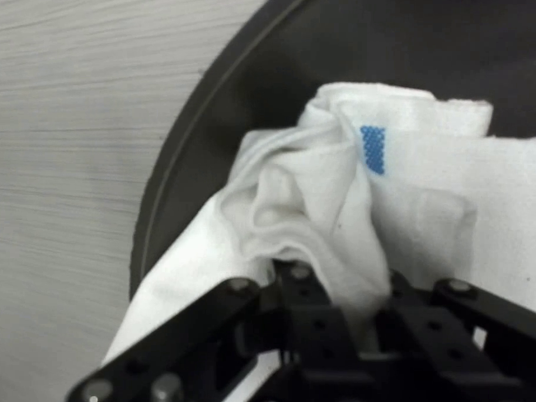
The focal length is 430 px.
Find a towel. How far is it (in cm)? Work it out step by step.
Pixel: (377, 189)
Opposite edges: (336, 83), (358, 330)
Span in pixels = sqrt((358 - 336)**2 + (330 - 83)**2) = 248 px
Real span ~ 8.5 cm
Distance from the camera = focal length * real span / span in pixels = 430 * 8.5 / 248 = 14.7 cm
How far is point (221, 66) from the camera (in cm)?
14.4
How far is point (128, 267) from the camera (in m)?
0.278
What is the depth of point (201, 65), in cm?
20.3
